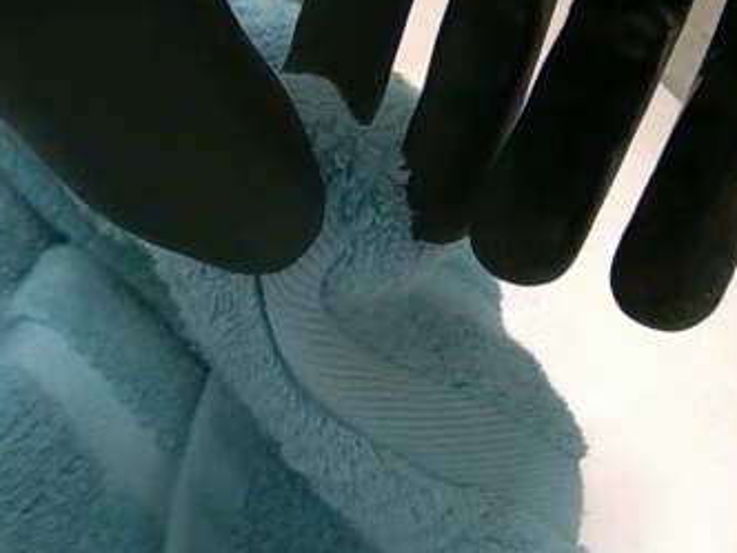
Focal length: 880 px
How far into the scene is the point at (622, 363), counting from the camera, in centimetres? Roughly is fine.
Approximately 42 cm.
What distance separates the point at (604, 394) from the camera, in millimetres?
Approximately 393 mm.
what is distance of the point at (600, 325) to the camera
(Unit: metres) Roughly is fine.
Approximately 0.43 m.
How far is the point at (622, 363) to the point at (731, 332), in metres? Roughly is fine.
Approximately 0.11 m.
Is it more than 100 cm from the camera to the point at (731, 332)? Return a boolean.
False
